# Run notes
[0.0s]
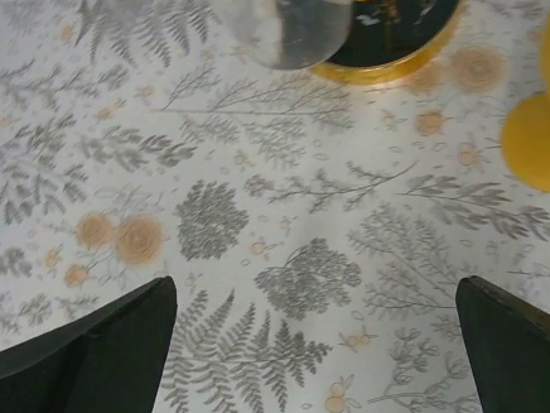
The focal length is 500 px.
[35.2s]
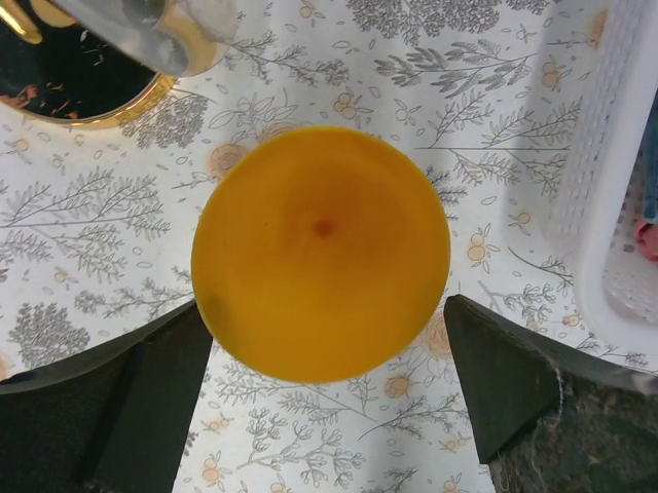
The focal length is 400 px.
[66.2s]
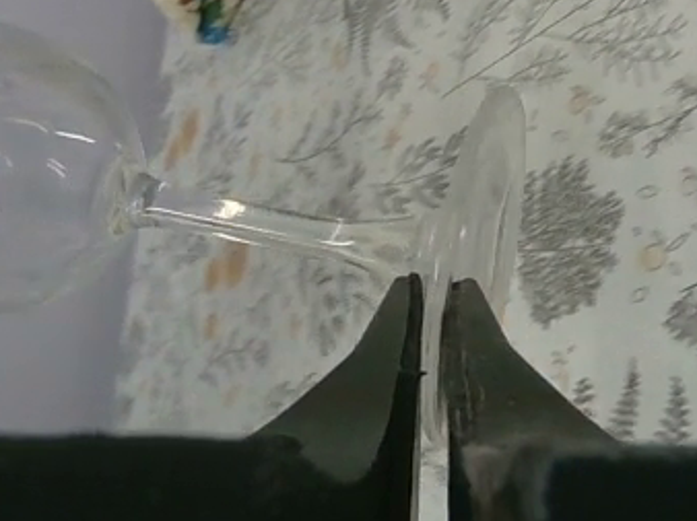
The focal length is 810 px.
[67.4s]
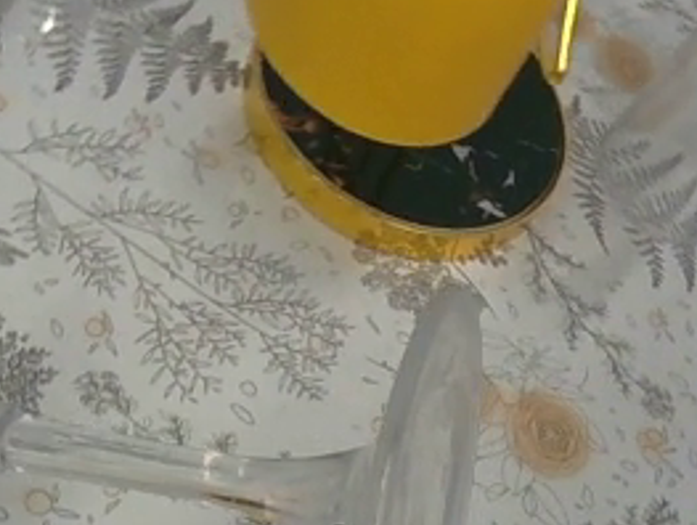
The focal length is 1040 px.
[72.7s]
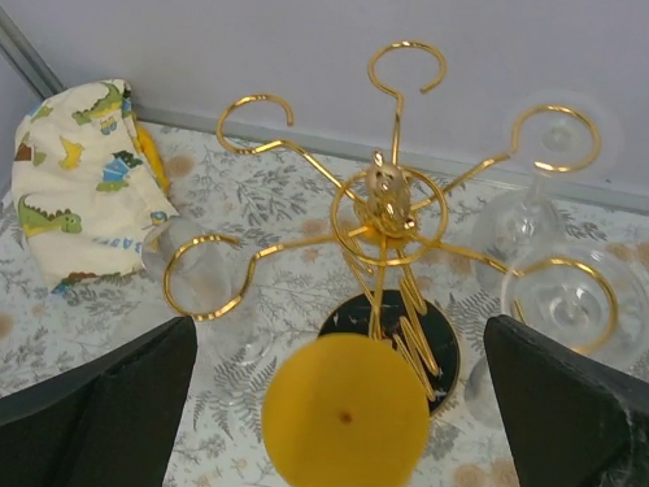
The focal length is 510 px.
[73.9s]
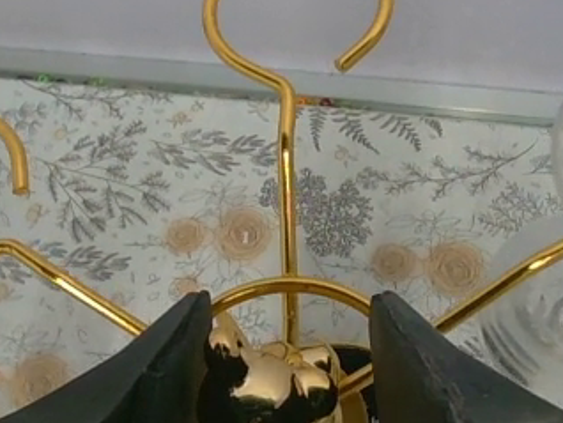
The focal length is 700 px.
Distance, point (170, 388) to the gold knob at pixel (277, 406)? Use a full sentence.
The gold knob at pixel (277, 406) lies at a distance from point (170, 388) of about 0.9 inches.
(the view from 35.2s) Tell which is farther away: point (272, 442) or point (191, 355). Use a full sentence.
Given point (272, 442) and point (191, 355), the farther one from the lens is point (272, 442).
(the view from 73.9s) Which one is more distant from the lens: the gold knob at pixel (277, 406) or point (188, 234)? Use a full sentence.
Checking the gold knob at pixel (277, 406) against point (188, 234), the farther from the camera turns out to be point (188, 234).
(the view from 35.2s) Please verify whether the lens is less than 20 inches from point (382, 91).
Yes
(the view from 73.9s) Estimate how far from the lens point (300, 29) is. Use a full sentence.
Point (300, 29) appears at a camera distance of 19.7 inches.
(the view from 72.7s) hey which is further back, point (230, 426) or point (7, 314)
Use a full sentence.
Comparing point (230, 426) with point (7, 314), the object at greater depth is point (7, 314).
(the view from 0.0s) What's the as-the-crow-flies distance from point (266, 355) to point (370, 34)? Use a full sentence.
The straight-line distance between point (266, 355) and point (370, 34) is 9.7 inches.
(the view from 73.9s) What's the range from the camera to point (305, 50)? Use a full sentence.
The camera sees point (305, 50) at a depth of 20.5 inches.
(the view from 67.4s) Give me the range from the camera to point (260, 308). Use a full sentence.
Point (260, 308) sits 16.7 inches from the camera.
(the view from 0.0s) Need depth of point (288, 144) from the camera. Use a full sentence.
Point (288, 144) sits 15.1 inches from the camera.
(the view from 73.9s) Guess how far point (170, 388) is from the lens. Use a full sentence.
Point (170, 388) lies at roughly 3.9 inches from the camera.
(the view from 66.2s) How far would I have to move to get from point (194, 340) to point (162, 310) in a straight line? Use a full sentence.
In the real scene, point (194, 340) and point (162, 310) are separated by 3.5 inches, point to point.
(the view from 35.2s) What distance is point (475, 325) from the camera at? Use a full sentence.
The camera depth at point (475, 325) is 4.6 inches.
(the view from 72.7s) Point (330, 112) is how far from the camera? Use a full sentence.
Along the camera's viewing axis, point (330, 112) is 26.6 inches out.
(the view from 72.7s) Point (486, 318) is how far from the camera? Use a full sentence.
Point (486, 318) lies at roughly 21.8 inches from the camera.
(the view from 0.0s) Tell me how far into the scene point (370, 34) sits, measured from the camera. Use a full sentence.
The camera sees point (370, 34) at a depth of 14.5 inches.
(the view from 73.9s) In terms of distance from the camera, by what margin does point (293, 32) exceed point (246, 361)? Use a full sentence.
Point (293, 32) sits deeper in the scene than point (246, 361), by 15.2 inches.
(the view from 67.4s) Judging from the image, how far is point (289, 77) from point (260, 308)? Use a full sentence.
The direct distance between point (289, 77) and point (260, 308) works out to 5.8 inches.
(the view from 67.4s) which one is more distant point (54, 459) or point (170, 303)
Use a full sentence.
Between point (54, 459) and point (170, 303), the more distant from the lens is point (170, 303).
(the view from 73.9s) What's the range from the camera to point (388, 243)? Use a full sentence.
The distance between the lens and point (388, 243) is 18.6 inches.
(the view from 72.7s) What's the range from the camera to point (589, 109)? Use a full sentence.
The range from the camera to point (589, 109) is 21.0 inches.
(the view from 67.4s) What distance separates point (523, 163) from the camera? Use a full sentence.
The camera depth at point (523, 163) is 19.1 inches.
